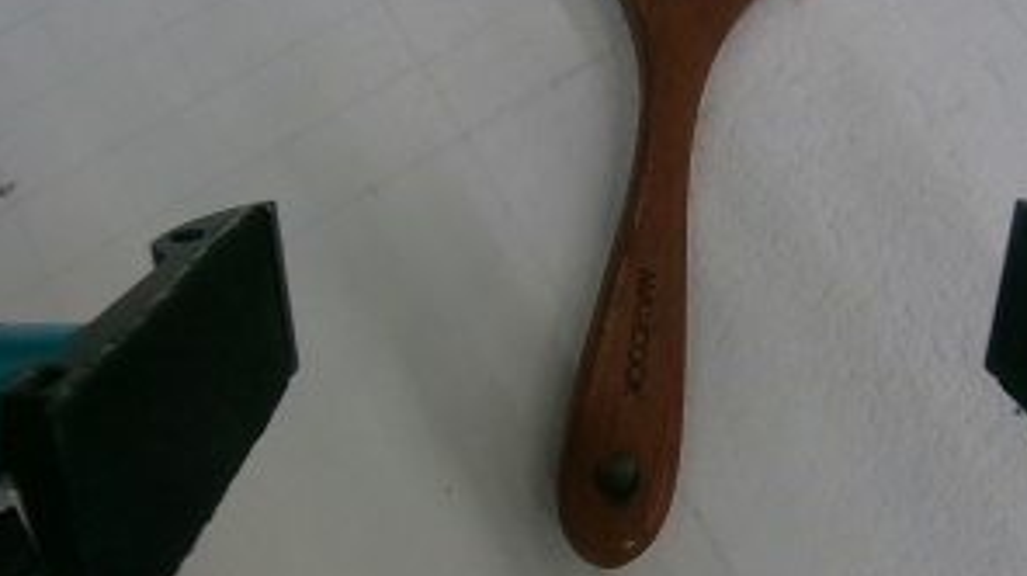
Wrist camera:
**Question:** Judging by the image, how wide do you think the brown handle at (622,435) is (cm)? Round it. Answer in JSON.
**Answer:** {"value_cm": 2}

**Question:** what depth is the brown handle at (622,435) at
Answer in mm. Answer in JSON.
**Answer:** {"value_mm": 147}

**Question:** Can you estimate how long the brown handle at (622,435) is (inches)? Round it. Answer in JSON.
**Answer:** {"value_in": 4}

